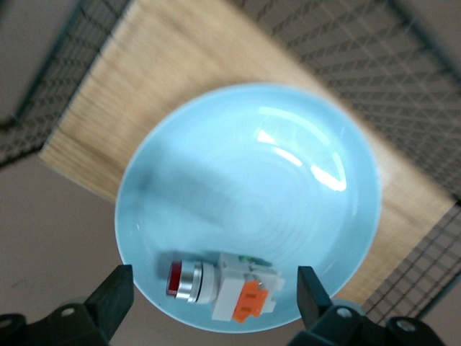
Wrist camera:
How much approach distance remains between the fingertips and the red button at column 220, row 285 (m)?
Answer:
0.037 m.
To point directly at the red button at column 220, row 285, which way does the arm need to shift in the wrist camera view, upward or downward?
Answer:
Down.
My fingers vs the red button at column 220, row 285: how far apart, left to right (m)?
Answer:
0.001 m to the right.
